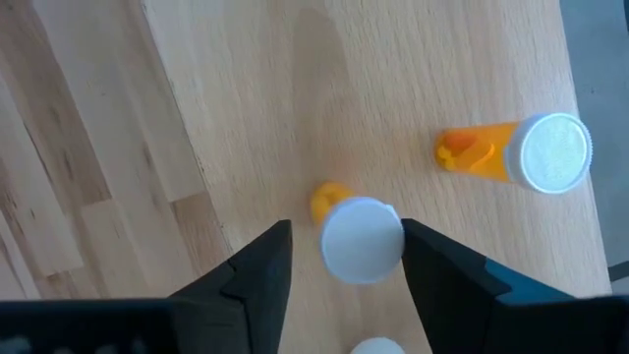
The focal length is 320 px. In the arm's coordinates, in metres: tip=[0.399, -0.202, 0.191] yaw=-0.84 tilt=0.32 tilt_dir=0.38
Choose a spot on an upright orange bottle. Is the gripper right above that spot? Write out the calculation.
Upright orange bottle: at (354, 234)
Going straight down, the gripper lands at: (351, 231)
Error right in the picture ≈ -0.003 m
Error up in the picture ≈ 0.003 m
Picture right, in the arm's axes = (cos(yaw), sin(yaw)) = (cos(-0.84), sin(-0.84)) = (0.667, -0.745)
Picture up, in the arm's axes = (-sin(yaw), cos(yaw)) = (0.745, 0.667)
Move = error right × picture right + error up × picture up = -0.003 × (0.667, -0.745) + 0.003 × (0.745, 0.667) = (0.000, 0.004) m
Target = tip + move = (0.399, -0.202) + (0.000, 0.004) = (0.399, -0.198) m
Length of the move = √(0.000² + 0.004²) = 0.004 m
Lined up (within 0.02 m)? 0.004 < 0.02, so yes
